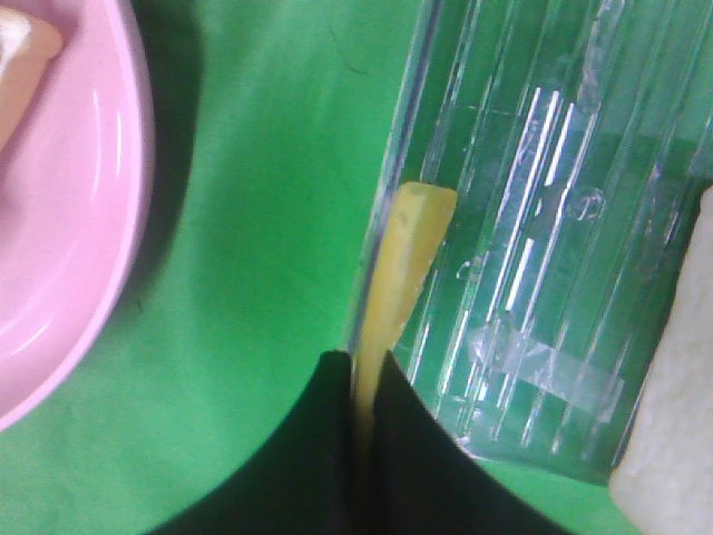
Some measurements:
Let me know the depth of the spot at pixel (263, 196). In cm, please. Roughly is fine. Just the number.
17
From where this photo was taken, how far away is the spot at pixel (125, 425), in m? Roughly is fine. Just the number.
0.19
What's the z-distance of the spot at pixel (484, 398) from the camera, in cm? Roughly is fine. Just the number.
19
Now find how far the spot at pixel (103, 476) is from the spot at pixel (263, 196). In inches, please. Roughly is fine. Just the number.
5
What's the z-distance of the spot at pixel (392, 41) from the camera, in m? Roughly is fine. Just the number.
0.16
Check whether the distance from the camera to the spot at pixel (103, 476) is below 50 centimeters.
yes
